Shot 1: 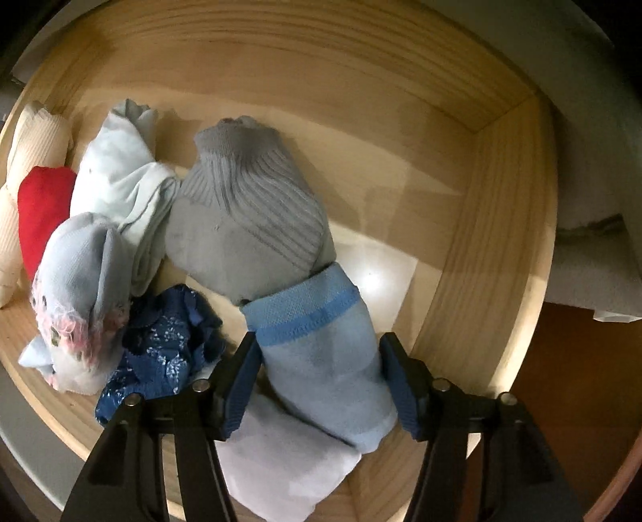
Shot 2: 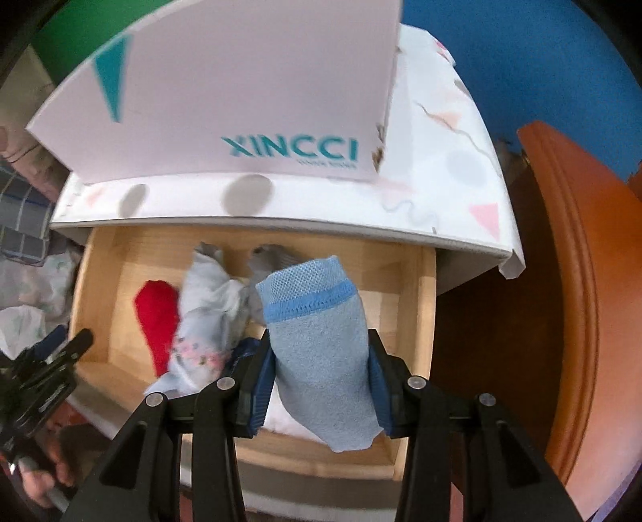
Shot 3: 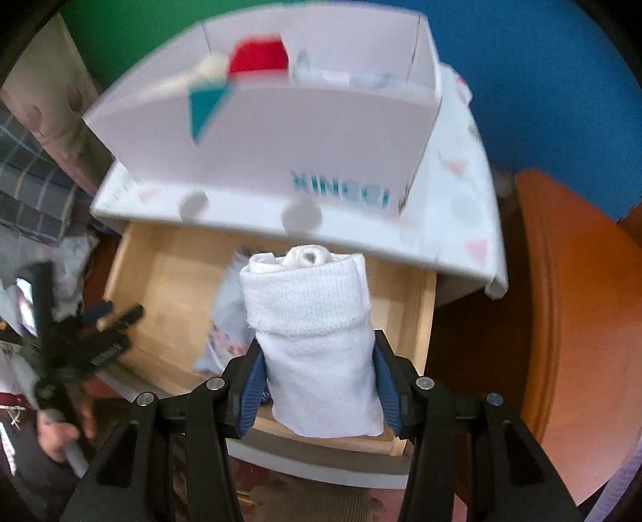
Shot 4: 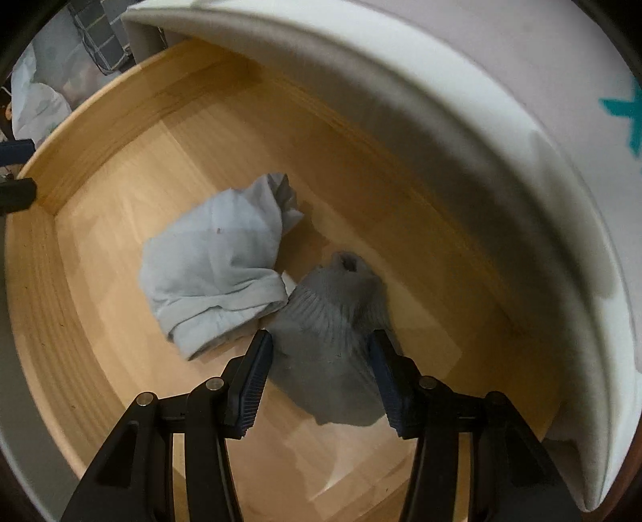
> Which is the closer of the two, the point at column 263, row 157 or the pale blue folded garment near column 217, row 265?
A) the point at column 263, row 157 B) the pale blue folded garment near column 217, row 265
B)
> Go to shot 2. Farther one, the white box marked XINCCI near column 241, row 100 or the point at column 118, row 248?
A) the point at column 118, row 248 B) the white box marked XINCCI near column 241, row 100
A)
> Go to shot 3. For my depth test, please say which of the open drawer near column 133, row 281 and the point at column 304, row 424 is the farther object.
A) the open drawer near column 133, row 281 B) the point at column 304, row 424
A)
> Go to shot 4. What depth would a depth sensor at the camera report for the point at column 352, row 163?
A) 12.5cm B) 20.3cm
B)
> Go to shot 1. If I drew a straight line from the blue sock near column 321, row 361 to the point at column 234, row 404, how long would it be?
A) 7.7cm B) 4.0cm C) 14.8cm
B)
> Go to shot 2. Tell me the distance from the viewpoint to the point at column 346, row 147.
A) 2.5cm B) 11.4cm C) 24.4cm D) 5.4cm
B)
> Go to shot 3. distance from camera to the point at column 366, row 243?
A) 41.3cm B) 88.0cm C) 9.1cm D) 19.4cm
D)
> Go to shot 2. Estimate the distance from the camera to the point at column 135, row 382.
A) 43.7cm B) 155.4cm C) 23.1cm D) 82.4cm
C)
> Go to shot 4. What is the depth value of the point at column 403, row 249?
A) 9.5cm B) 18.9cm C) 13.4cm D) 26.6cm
B)
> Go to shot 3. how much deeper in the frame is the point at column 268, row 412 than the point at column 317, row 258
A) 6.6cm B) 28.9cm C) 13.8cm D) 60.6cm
C)
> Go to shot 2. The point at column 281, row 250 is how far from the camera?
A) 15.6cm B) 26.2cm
B)
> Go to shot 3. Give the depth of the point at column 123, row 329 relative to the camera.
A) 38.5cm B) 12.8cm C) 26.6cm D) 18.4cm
D)
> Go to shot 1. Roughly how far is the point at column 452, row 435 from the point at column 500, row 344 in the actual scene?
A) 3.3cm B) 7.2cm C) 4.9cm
C)
